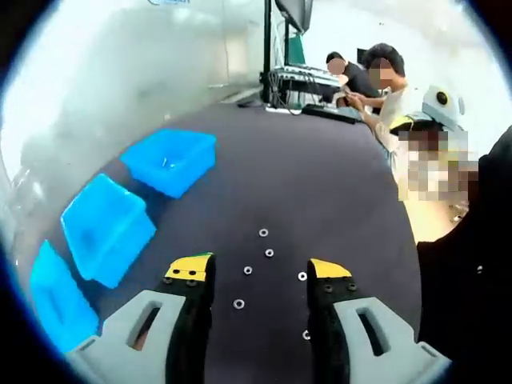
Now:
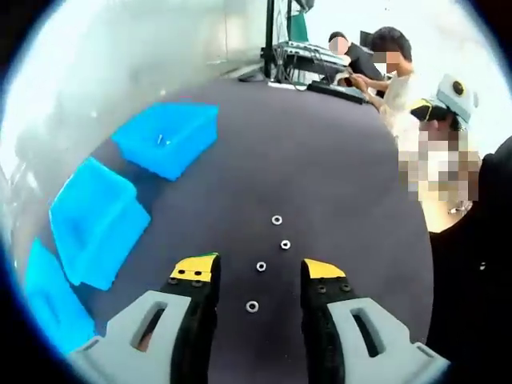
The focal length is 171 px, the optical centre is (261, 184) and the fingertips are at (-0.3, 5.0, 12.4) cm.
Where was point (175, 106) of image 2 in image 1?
[178, 131]
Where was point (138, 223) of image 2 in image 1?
[146, 233]
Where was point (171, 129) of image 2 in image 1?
[175, 153]
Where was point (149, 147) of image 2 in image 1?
[154, 169]
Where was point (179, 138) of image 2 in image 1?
[183, 161]
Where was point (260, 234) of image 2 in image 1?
[252, 244]
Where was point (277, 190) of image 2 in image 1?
[267, 207]
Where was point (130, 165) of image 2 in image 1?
[137, 183]
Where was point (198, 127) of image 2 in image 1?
[198, 153]
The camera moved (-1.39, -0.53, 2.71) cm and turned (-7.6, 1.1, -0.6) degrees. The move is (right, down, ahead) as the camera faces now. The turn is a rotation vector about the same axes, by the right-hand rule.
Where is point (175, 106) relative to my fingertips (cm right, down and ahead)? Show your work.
Match in image 1: (178, 131)
Lens distortion: too large to triangulate
Depth ≈ 24.5 cm
Right of the camera ≈ -14.8 cm
Down from the camera ≈ -13.5 cm
Offset = (right, down, depth) - fingertips = (-14.8, -13.5, 24.5) - (-0.3, 5.0, 12.4) = (-14.5, -18.5, 12.1) cm
Is that point where the fingertips would close? no
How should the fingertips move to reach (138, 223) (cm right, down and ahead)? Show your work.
Match in image 1: (146, 233)
Lens distortion: too large to triangulate
Depth ≈ 13.9 cm
Right of the camera ≈ -12.6 cm
Down from the camera ≈ 4.1 cm
Offset = (right, down, depth) - fingertips = (-12.6, 4.1, 13.9) - (-0.3, 5.0, 12.4) = (-12.3, -0.9, 1.5) cm
Is that point where the fingertips would close? no
